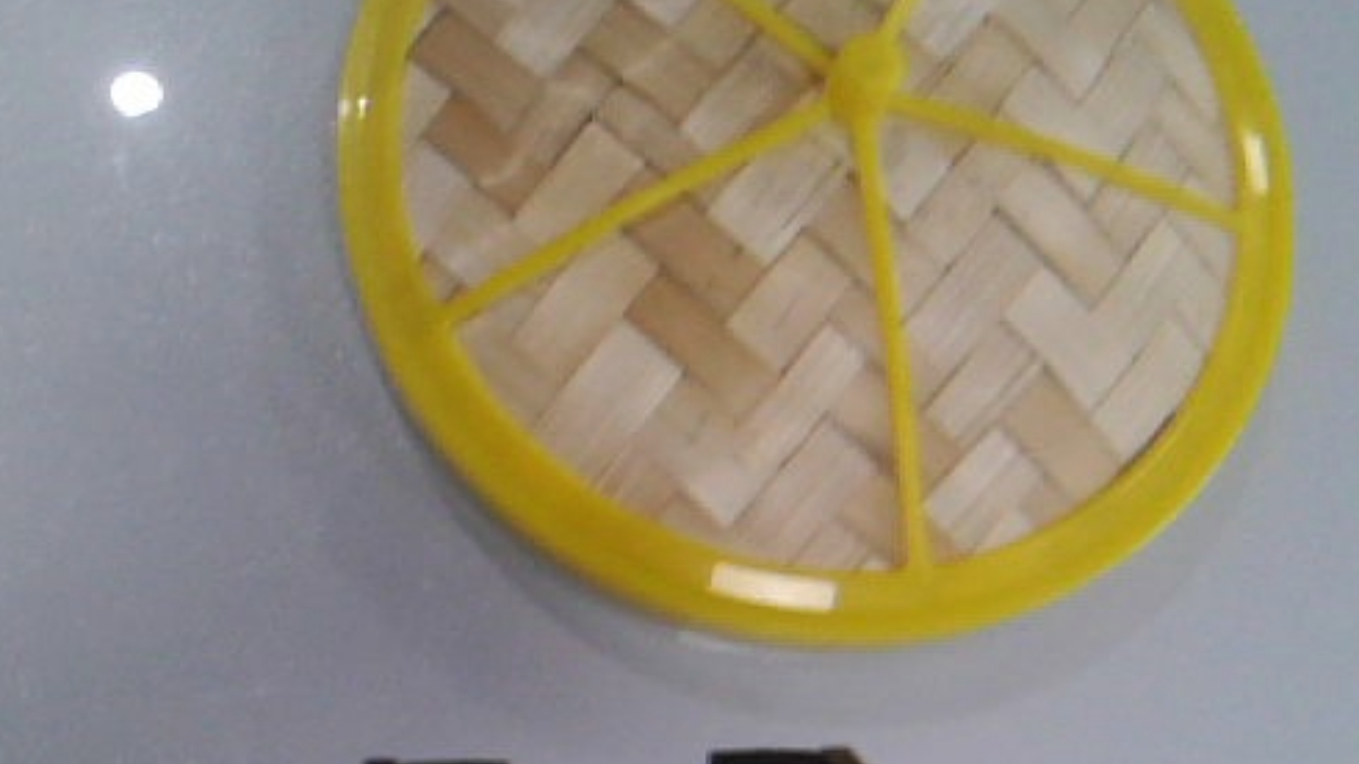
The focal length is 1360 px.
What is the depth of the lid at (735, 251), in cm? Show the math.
Physical size ≈ 21.4 cm
Edge pixels: (347, 251), (1291, 251)
Size in pixels = 1291 - 347 = 944 px
Distance from the camera = focal length · physical size / size in pixels = 1360 · 21.4 / 944 = 30.8 cm
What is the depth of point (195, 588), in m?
0.287
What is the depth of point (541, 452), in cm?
28.0
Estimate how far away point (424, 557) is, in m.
0.294
